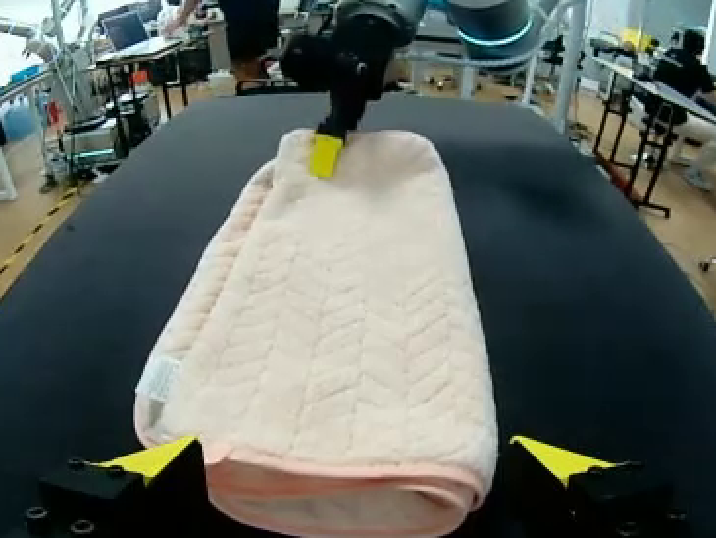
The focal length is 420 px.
> Please compare the folded pink towel at column 334, row 330 and the black table at column 589, row 252 and say which is nearer to the camera.
The folded pink towel.
> How far into the scene is the surface at column 44, row 338, counting from the camera? A rough figure will do. Say it as you would aloud.
Twenty-five centimetres.
> camera to the surface at column 558, row 103 longer than camera to the surface at column 593, row 232? (Y/N)
Y.
> distance from camera to the surface at column 330, row 334? A rough figure will do. Say it as you would aloud.
Twenty-two centimetres.
> Estimate the true distance between the folded pink towel at column 334, row 330 and the black table at column 589, row 252. A rough figure will do. Say it as you would aloud.
Twenty-seven centimetres.
> Checking: how far is the surface at column 614, row 415 from the surface at column 44, row 338? A rough figure will do. Say it as you would aloud.
Forty-one centimetres.
